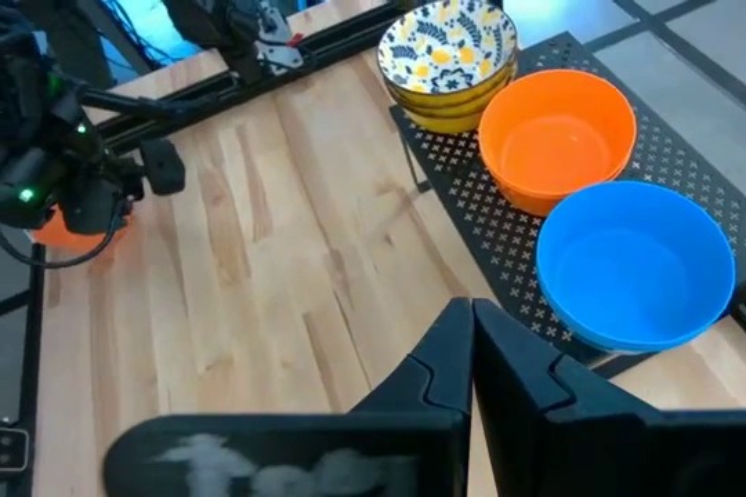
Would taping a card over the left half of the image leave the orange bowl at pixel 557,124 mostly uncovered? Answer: Yes
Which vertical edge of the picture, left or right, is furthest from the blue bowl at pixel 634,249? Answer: Left
